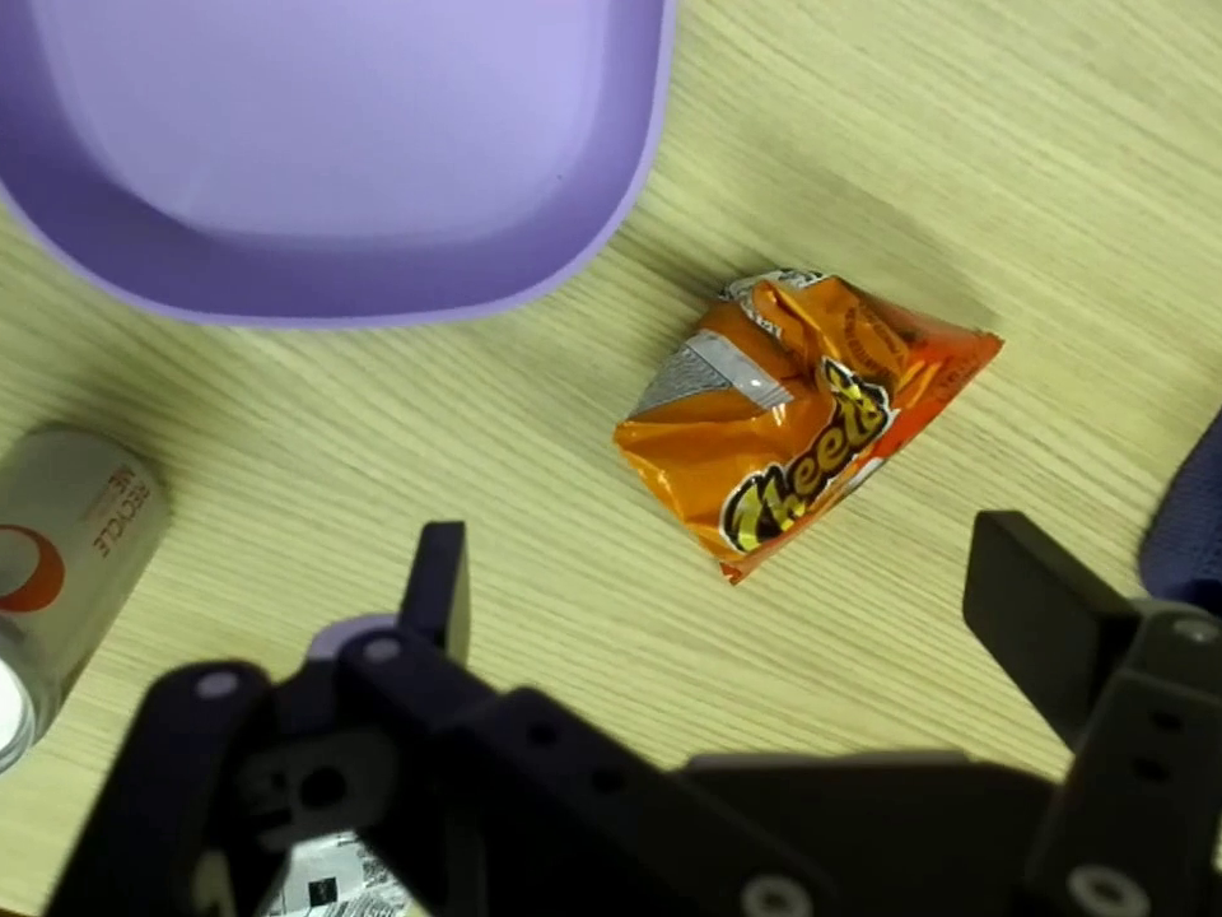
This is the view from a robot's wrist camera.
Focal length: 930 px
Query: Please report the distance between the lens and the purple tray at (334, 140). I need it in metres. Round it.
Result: 0.27 metres.
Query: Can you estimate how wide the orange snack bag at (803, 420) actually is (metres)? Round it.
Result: 0.08 metres.
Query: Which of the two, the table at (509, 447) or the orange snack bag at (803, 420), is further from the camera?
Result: The table.
